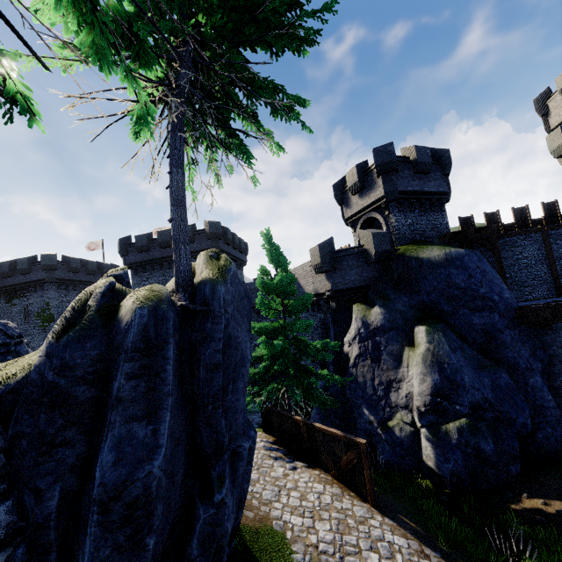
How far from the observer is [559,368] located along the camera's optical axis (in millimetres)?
13852

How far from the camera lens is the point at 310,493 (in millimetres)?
9148

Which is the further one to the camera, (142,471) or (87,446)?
(87,446)

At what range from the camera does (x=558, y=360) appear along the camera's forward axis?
13.9 m

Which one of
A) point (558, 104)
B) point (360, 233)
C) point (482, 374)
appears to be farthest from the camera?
point (558, 104)

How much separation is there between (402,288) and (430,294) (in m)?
1.45

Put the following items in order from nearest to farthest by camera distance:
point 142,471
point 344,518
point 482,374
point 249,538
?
point 142,471
point 249,538
point 344,518
point 482,374

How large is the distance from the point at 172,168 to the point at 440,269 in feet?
50.8

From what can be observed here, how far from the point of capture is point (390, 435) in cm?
1267

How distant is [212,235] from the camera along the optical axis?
93.7 ft

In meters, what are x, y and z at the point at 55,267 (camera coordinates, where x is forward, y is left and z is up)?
(32.03, 25.68, 1.55)

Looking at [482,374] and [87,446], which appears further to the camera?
[482,374]

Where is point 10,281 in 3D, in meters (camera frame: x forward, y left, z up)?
(32.41, 31.24, -0.05)

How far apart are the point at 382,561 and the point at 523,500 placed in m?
6.28

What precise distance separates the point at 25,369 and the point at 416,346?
1442 centimetres

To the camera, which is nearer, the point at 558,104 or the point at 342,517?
the point at 342,517

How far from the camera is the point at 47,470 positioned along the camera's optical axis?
2793 mm

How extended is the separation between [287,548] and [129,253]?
29902 mm

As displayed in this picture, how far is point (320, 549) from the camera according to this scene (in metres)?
7.30

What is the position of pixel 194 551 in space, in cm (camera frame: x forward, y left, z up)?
(355, 109, -341)

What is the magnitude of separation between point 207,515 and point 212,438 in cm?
85

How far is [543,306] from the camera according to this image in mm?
14172

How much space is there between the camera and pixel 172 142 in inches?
196
